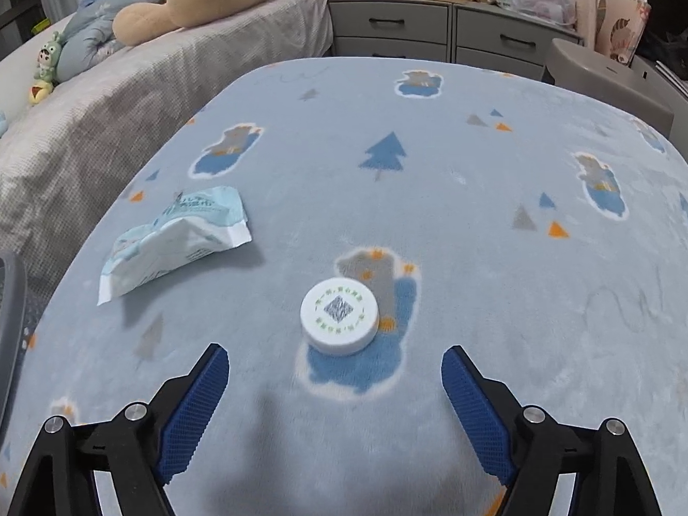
Q1. To head to the white cap near (339,311), should the pale blue tissue packet move down or up in the image?
A1. down

Q2. Which vertical direction in the frame gets the blue patterned cloth near (515,220) over to the white cap near (339,311)?
A2. down

Q3. Relative position in the image: is the white cap near (339,311) right or left of the blue patterned cloth near (515,220)?
A3. left

Q4. Does the white cap near (339,311) have a width smaller than 20mm?
A4. no

